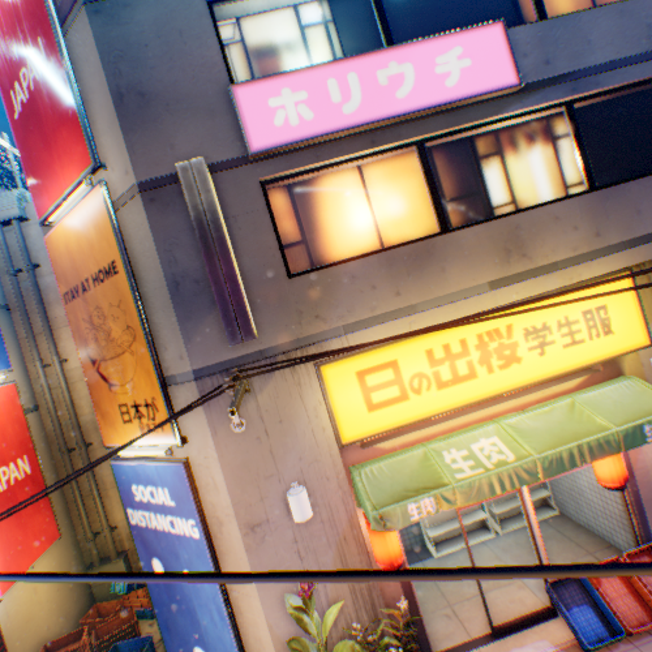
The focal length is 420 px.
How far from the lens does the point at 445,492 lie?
613cm

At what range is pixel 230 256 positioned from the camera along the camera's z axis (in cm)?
551

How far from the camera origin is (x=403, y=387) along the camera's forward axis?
272 inches

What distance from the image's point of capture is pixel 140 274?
21.7 feet

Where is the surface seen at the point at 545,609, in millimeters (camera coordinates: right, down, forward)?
(3740, 4851, 7552)

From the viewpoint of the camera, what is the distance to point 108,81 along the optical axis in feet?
20.0

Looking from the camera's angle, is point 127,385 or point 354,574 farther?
point 127,385

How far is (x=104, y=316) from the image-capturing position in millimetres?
7133

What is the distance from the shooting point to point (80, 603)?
11115 millimetres

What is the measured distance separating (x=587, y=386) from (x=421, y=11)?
729 cm

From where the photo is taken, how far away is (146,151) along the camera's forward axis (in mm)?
6178

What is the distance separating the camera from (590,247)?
23.8 ft

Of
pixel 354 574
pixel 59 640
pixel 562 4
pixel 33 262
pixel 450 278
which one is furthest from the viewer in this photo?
pixel 33 262

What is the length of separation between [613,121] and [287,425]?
817 centimetres

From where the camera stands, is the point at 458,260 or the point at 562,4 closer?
the point at 458,260

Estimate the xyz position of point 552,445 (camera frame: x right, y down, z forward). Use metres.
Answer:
(3.39, 1.79, 6.57)

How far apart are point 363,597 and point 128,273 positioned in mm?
6316

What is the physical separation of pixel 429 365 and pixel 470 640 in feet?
15.7

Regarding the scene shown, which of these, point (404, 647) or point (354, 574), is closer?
point (354, 574)

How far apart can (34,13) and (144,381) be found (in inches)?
251

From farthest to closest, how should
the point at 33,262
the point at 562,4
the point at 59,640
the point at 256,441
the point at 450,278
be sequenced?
1. the point at 33,262
2. the point at 59,640
3. the point at 562,4
4. the point at 450,278
5. the point at 256,441

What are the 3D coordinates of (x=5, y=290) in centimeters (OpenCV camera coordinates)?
(-929, -105, 1151)

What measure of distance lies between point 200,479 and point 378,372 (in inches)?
134
